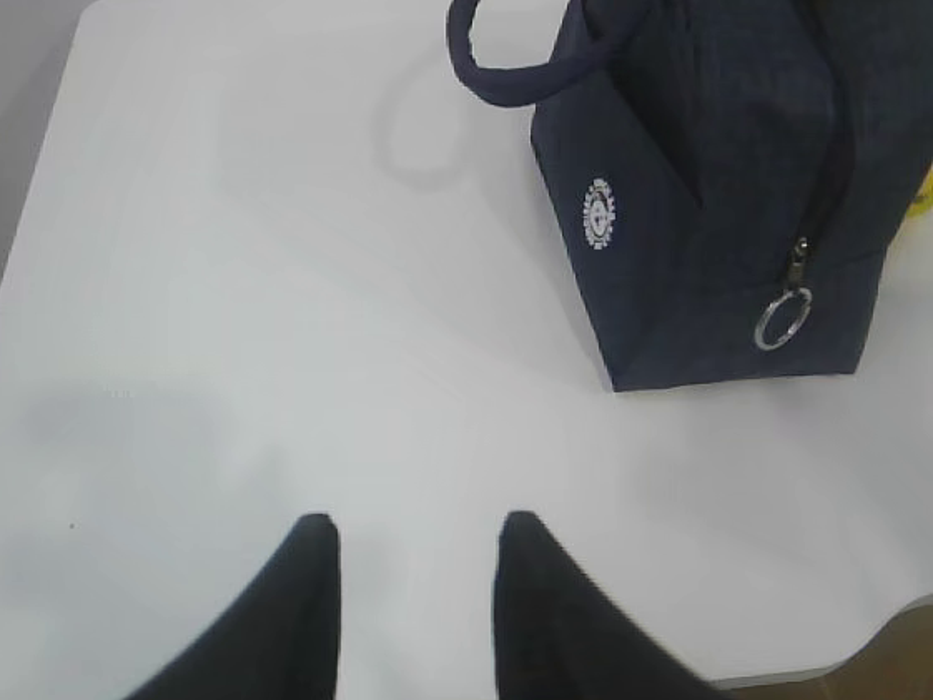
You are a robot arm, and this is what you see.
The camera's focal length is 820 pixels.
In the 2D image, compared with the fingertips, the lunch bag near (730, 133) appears higher.
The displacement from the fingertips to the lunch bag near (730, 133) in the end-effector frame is 0.12 m to the right, 0.04 m up and 0.21 m forward.
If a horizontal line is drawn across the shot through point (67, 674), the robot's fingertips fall above it.
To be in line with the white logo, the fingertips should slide 0.09 m to the right.
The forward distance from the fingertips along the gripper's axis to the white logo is 0.30 m.
